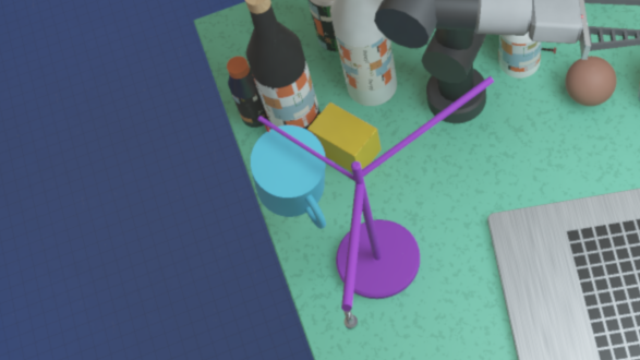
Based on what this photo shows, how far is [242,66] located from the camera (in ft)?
4.597

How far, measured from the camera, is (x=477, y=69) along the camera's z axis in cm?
149.9

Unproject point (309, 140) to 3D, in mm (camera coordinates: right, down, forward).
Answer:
(-13, -48, 1205)

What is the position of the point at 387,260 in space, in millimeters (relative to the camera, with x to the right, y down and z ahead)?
(93, 109, 1354)

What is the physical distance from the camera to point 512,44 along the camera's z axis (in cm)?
141.1

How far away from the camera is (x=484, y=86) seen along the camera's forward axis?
1.129 metres

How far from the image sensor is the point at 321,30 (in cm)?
150.9

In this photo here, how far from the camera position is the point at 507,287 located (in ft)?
4.300

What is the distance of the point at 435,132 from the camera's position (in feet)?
4.776

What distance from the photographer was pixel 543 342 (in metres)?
1.268

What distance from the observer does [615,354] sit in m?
1.245

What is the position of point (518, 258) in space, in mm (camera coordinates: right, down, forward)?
(268, 105, 1328)
